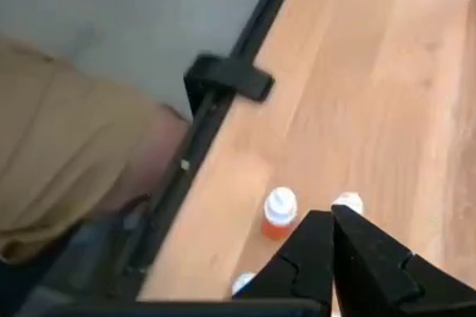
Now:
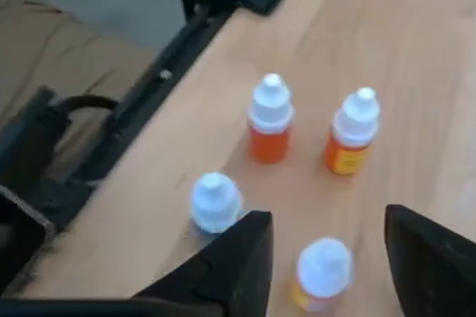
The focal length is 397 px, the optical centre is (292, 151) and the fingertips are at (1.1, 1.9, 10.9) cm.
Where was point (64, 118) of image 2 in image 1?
[121, 229]
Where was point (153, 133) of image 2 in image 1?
[183, 220]
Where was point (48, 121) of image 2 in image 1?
[111, 234]
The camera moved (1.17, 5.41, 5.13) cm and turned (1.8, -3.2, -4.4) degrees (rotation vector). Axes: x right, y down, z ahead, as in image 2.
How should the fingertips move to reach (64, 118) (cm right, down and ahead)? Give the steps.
In image 1: (121, 229)
Lens distortion: small
Without the rotation = (121, 229) rotated by (-1.8, 3.2, 4.4) degrees = (140, 228)
Shift in y = 228 - 118 = 110 px
Pixels from centre = 228 - 151 = 77 px
Depth = (focal length * move down - pixels from centre * move ahead) / shift = (397 * 5.41 - 77 * 5.13) / 110 = (2147.77 - 395.01) / 110 = 1752.76 / 110 = 15.9 cm
Right of the camera = (x - centre x) * depth / focal length = (64 - 292) * 15.9 / 397 = -9.1 cm
Down from the camera = (y - centre y) * depth / focal length = (118 - 151) * 15.9 / 397 = -1.3 cm
Offset = (right, down, depth) - fingertips = (-9.1, -1.3, 15.9) - (1.1, 1.9, 10.9) = (-10.2, -3.2, 5.0) cm
Between the fingers? no
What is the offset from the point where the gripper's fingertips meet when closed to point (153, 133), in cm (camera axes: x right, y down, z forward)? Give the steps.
In image 1: (183, 220)
Lens distortion: small
Without the rotation = (183, 220) rotated by (-1.8, 3.2, 4.4) degrees = (201, 224)
Shift in y = 224 - 133 = 91 px
Pixels from centre = 224 - 151 = 73 px
Depth = (focal length * move down - pixels from centre * move ahead) / shift = (397 * 5.41 - 73 * 5.13) / 91 = (2147.77 - 374.49) / 91 = 1773.28 / 91 = 19.5 cm
Right of the camera = (x - centre x) * depth / focal length = (153 - 292) * 19.5 / 397 = -6.8 cm
Down from the camera = (y - centre y) * depth / focal length = (133 - 151) * 19.5 / 397 = -0.9 cm
Offset = (right, down, depth) - fingertips = (-6.8, -0.9, 19.5) - (1.1, 1.9, 10.9) = (-7.9, -2.8, 8.6) cm
Between the fingers? no
